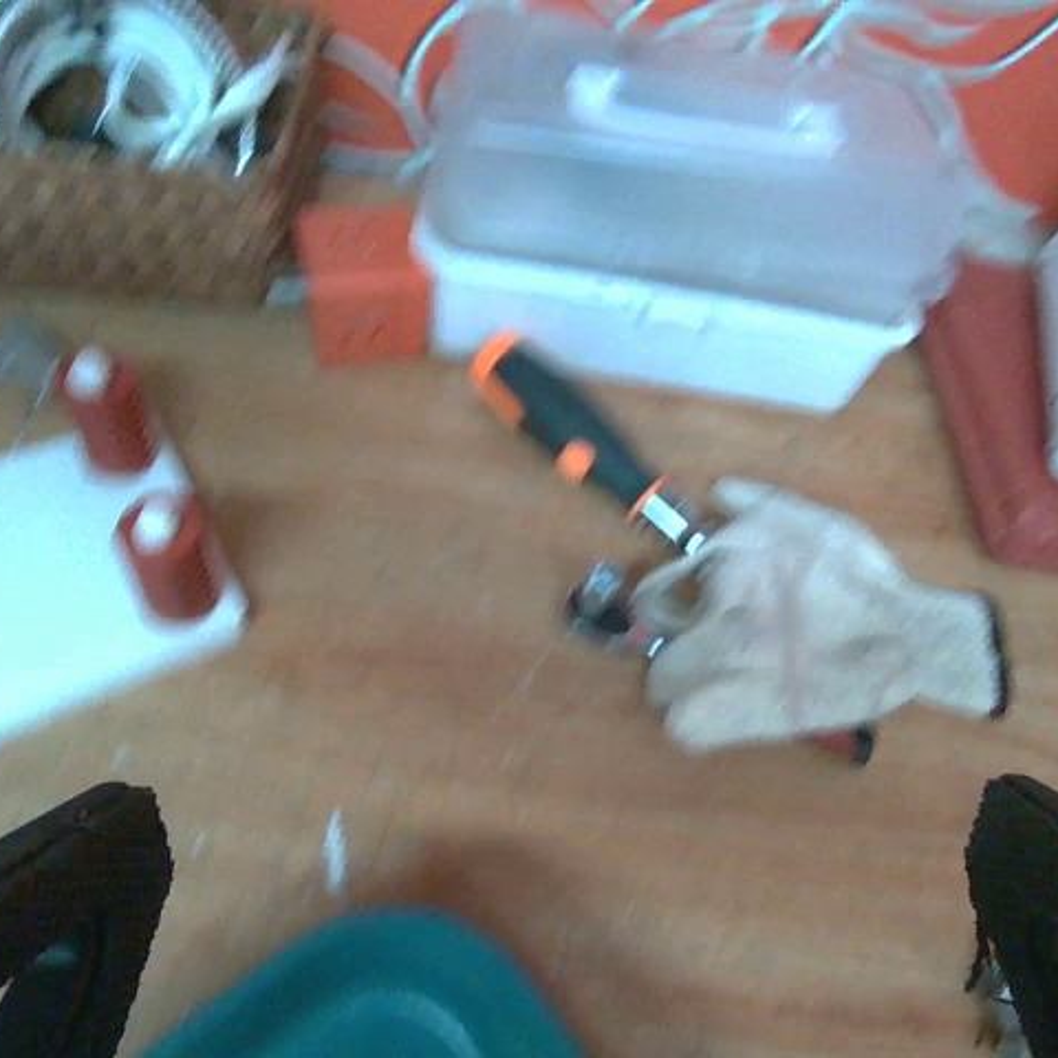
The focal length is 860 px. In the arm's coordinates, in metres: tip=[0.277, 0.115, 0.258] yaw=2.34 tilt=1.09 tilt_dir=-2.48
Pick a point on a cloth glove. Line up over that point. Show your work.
Cloth glove: pixel (799, 629)
Going straight down, the gripper lands at: (434, 1021)
Error right in the image ~ 0.151 m
Error up in the image ~ 0.160 m
Image right, in the arm's axes = (cos(yaw), sin(yaw)) = (cos(2.34), sin(2.34)) = (-0.696, 0.718)
Image up, in the arm's axes = (-sin(yaw), cos(yaw)) = (-0.718, -0.696)
Move = error right * image right + error up * image up = 0.151 * (-0.696, 0.718) + 0.160 * (-0.718, -0.696) = (-0.220, -0.003) m
Target = tip + move = (0.277, 0.115) + (-0.220, -0.003) = (0.057, 0.112) m
Length of the move = sqrt((-0.220)**2 + (-0.003)**2) = 0.220 m
Lined up before the move (within 0.02 m)? 0.220 >= 0.02, so no
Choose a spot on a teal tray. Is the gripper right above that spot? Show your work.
Teal tray: pixel (397, 981)
Going straight down, the gripper lands at: (434, 1021)
Error right in the image ~ -0.013 m
Error up in the image ~ 0.011 m
Image right, in the arm's axes = (cos(yaw), sin(yaw)) = (cos(2.34), sin(2.34)) = (-0.696, 0.718)
Image up, in the arm's axes = (-sin(yaw), cos(yaw)) = (-0.718, -0.696)
Move = error right * image right + error up * image up = -0.013 * (-0.696, 0.718) + 0.011 * (-0.718, -0.696) = (0.001, -0.017) m
Target = tip + move = (0.277, 0.115) + (0.001, -0.017) = (0.278, 0.098) m
Length of the move = sqrt(0.001**2 + (-0.017)**2) = 0.017 m
Lined up (within 0.02 m)? 0.017 < 0.02, so yes
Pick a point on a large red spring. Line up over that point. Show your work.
Large red spring: pixel (104, 397)
Going straight down, the gripper lands at: (434, 1021)
Error right in the image ~ -0.155 m
Error up in the image ~ 0.209 m
Image right, in the arm's axes = (cos(yaw), sin(yaw)) = (cos(2.34), sin(2.34)) = (-0.696, 0.718)
Image up, in the arm's axes = (-sin(yaw), cos(yaw)) = (-0.718, -0.696)
Move = error right * image right + error up * image up = -0.155 * (-0.696, 0.718) + 0.209 * (-0.718, -0.696) = (-0.042, -0.257) m
Target = tip + move = (0.277, 0.115) + (-0.042, -0.257) = (0.235, -0.142) m
Length of the move = sqrt((-0.042)**2 + (-0.257)**2) = 0.260 m
Lined up before the move (within 0.02 m)? 0.260 >= 0.02, so no
